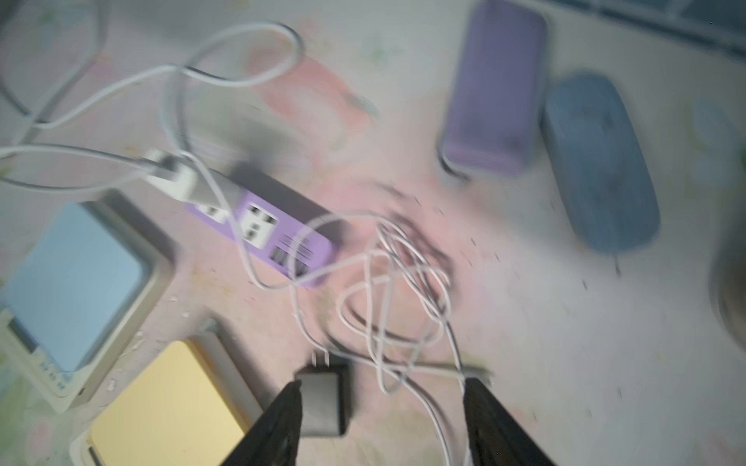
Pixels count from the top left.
Operator: Hand placement for shoving the purple power strip at <317, 251> toward the gripper: left or right side of it, from the camera's view?
Robot: left
Operator: If someone said the camera shows the purple power strip at <317, 251> on the gripper's right, would you disagree or agree?
Robot: disagree
Operator: From the camera's view, which side of the gripper, left or right, is opposite the side the white plug at <185, 186> is on?
Robot: right
Operator: From the camera's view, to sweep the white plug at <185, 186> away from the gripper, do you sweep to the left?
Robot: yes
